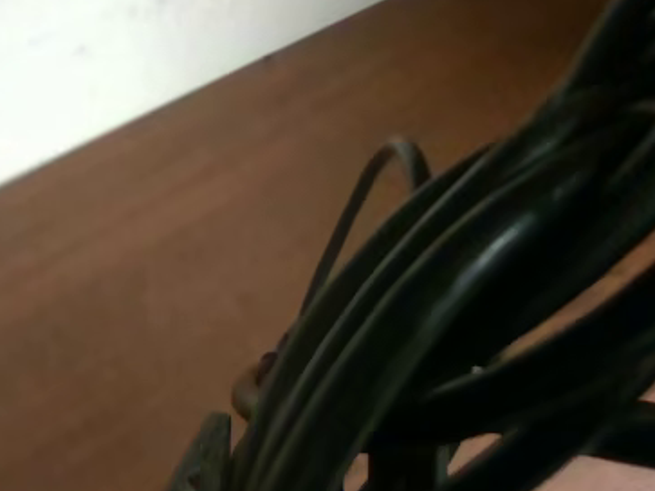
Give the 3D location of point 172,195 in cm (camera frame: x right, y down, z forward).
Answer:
(-14.8, -4.7, 54.6)

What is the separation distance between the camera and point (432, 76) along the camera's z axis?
0.678 m

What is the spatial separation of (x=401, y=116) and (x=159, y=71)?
25.8 cm

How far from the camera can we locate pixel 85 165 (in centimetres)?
56.1

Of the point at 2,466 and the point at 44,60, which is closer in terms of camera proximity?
the point at 2,466

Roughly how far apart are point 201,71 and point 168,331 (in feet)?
1.014

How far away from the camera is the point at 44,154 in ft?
1.815

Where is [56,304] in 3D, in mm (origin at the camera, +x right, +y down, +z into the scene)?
(-227, 49, 468)

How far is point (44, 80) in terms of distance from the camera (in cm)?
50.2

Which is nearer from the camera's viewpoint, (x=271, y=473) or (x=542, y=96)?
(x=271, y=473)

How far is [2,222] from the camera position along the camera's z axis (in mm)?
513

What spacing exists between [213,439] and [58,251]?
0.475 m

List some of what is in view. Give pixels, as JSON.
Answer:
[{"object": "glossy strands", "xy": [529, 255]}]

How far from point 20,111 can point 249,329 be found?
0.956 ft

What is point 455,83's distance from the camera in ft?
2.202

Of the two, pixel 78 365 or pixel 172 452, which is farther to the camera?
pixel 78 365

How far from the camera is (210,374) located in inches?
17.43

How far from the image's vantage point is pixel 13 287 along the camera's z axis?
473 millimetres
